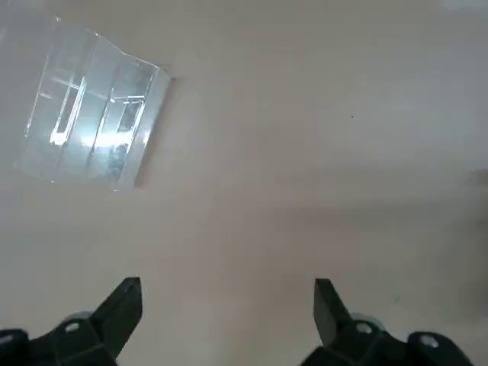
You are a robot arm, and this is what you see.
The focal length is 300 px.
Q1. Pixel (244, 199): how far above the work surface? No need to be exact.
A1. It's 0.00 metres up.

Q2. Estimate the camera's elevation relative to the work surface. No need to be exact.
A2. The camera is at 0.59 metres.

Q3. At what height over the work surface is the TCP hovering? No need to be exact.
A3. I'd estimate 0.44 metres.

